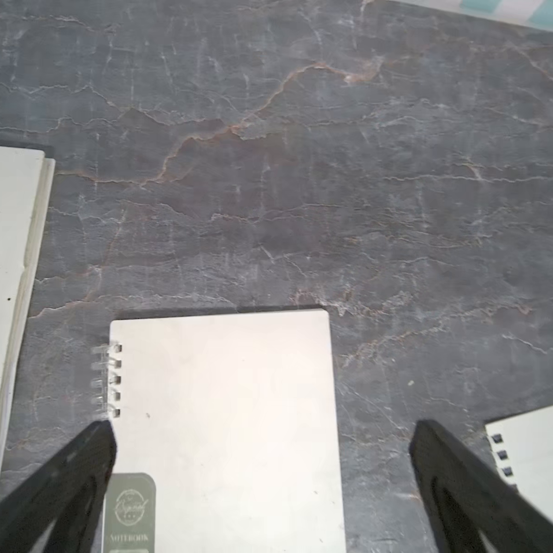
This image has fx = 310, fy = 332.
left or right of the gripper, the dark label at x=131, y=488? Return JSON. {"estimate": "left"}
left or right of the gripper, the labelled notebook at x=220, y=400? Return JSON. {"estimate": "left"}
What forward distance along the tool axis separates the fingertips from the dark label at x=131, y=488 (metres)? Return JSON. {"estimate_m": 0.057}
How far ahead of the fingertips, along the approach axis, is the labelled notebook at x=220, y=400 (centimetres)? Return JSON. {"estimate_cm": 8.5}
